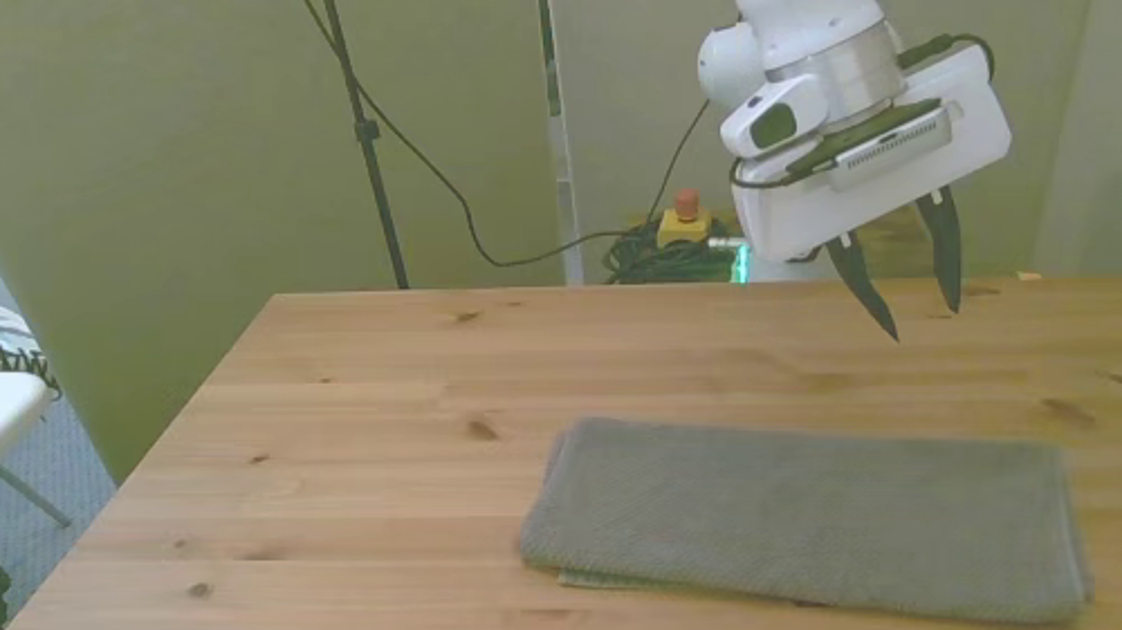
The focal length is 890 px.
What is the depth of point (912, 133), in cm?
61.1
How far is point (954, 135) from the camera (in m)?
0.61
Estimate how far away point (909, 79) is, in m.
0.61
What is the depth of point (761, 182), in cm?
59.8
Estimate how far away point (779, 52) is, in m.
0.58
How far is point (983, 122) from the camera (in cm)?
61.3
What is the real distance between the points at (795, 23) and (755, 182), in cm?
10.3
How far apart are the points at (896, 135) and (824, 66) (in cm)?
8.1
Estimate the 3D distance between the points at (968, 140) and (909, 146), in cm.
4.2
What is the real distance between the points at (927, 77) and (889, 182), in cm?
7.4
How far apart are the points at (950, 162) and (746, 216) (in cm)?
14.8
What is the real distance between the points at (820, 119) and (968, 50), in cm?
12.6
